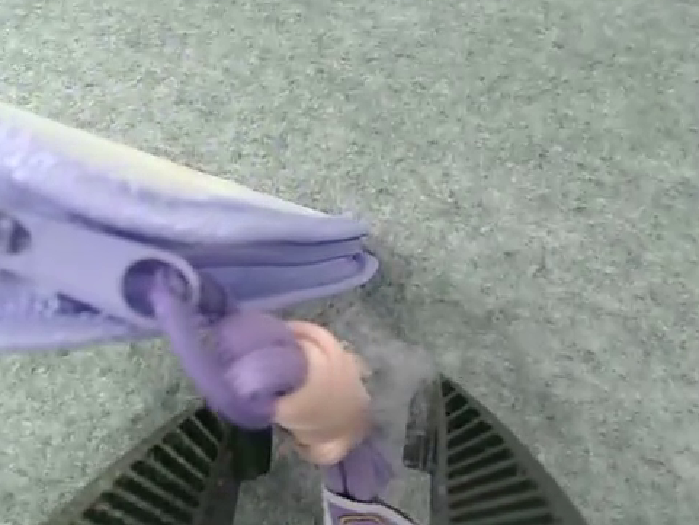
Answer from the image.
Input: Tell me the distance from the viewpoint to the spot at <218, 493>. [inches]
Output: 3.9
Input: Tell which is farther away: the spot at <208, 423> or the spot at <598, 477>.
Output: spot at <598, 477>
Input: What's the depth to the spot at <427, 227>? [inches]
Output: 10.5
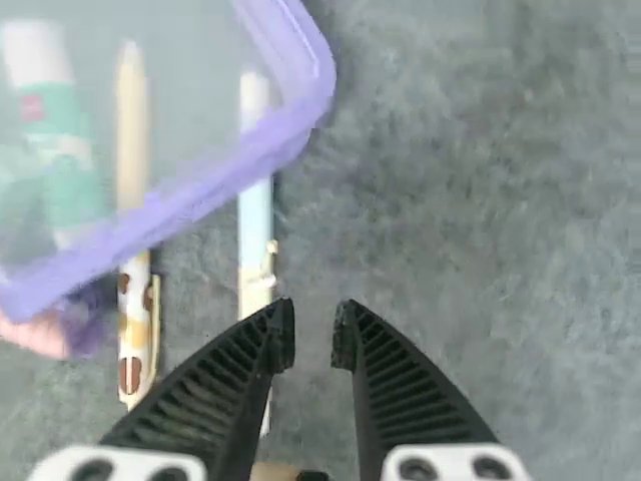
Input: Tell me the distance from the viewpoint to the spot at <151, 80>. [inches]
Output: 6.9
Input: What's the depth to the spot at <120, 117>? [inches]
Output: 6.8
